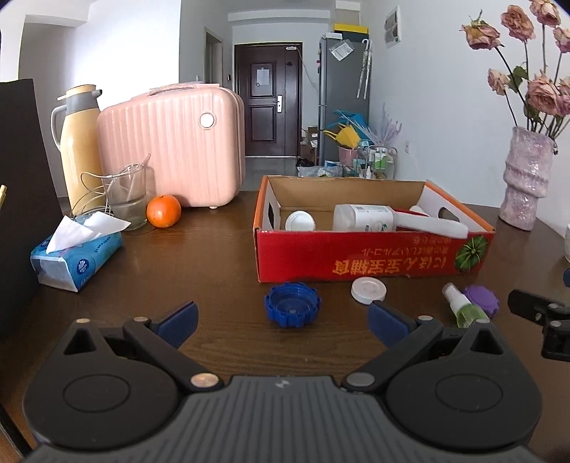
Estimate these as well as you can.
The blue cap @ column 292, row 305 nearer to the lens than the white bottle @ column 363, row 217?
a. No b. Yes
b
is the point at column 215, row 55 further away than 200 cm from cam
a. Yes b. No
a
